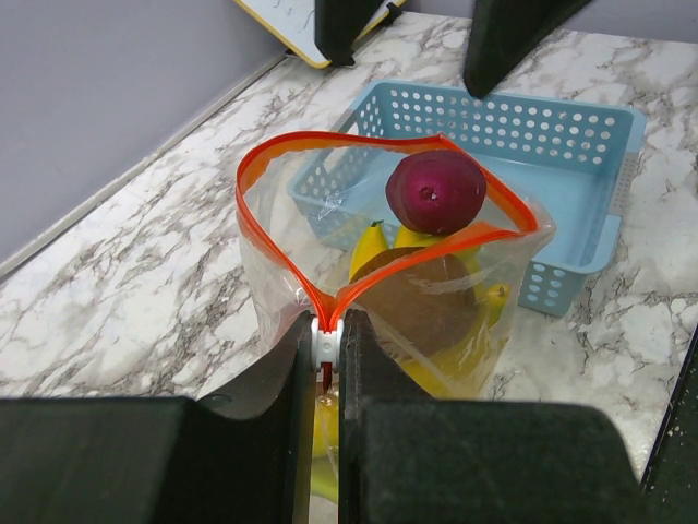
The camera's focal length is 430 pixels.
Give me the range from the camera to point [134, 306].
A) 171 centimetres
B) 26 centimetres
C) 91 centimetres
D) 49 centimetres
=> D) 49 centimetres
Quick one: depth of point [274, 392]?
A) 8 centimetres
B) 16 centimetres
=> A) 8 centimetres
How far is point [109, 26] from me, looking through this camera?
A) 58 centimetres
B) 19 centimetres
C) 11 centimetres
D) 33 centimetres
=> A) 58 centimetres
